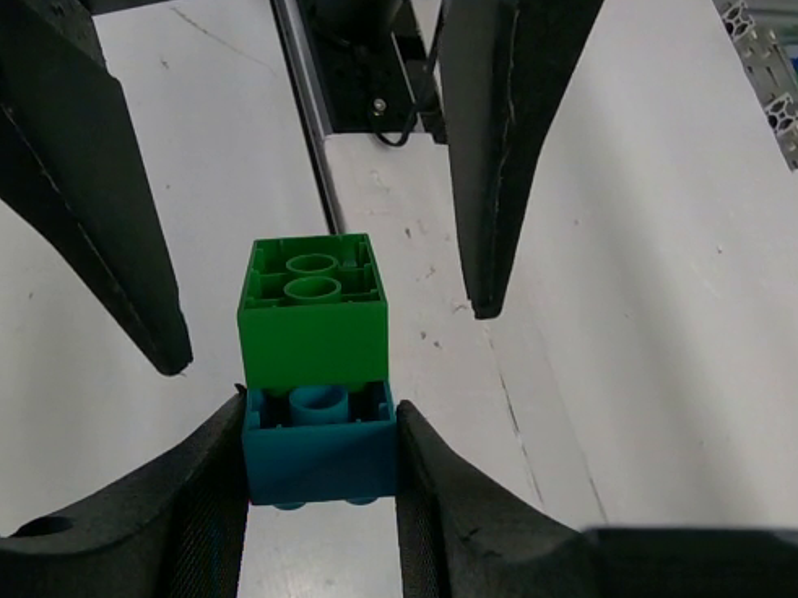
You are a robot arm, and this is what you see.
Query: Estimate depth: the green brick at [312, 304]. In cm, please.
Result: 13.8 centimeters from the camera.
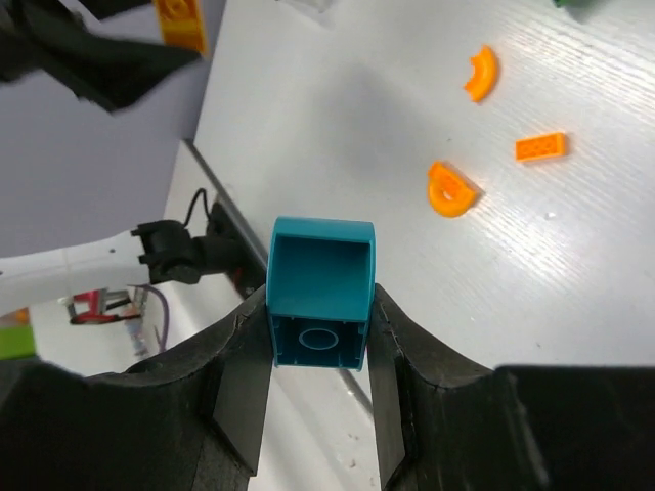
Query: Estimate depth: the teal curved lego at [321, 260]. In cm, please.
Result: 12.7 centimeters from the camera.
